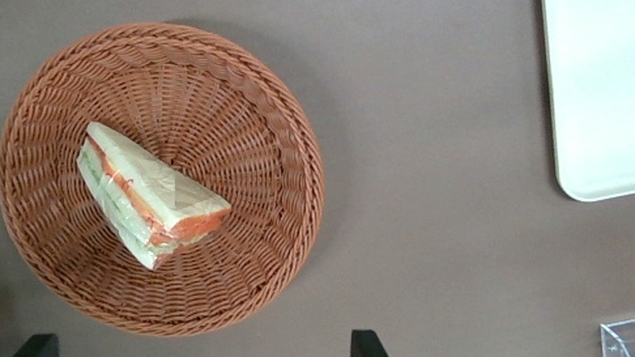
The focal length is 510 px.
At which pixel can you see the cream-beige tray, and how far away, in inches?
(627, 56), 19.0in

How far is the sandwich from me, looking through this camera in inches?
15.6in

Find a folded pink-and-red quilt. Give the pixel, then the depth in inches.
I don't see the folded pink-and-red quilt anywhere in the frame.

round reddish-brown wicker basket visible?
Yep

